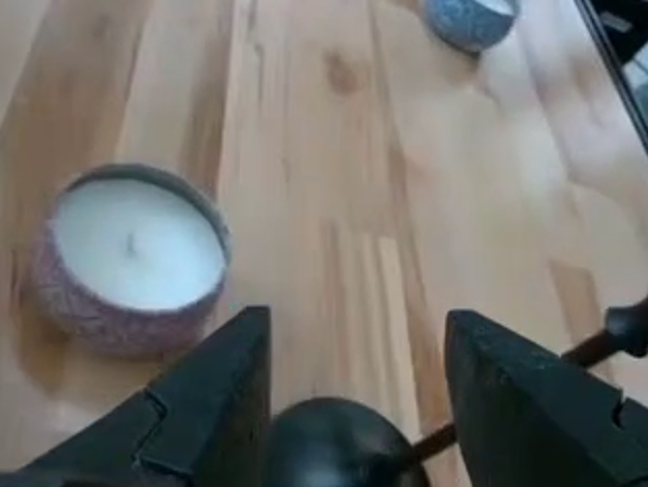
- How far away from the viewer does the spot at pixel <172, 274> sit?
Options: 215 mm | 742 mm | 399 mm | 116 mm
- 215 mm
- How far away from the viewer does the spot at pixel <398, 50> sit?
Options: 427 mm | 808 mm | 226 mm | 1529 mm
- 427 mm
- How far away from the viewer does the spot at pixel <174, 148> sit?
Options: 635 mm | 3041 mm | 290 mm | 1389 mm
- 290 mm
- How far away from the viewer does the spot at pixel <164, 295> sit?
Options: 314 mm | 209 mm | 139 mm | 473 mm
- 209 mm
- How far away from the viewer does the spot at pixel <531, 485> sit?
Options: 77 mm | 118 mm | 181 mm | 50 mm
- 77 mm
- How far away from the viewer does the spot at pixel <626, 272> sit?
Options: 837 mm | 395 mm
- 395 mm
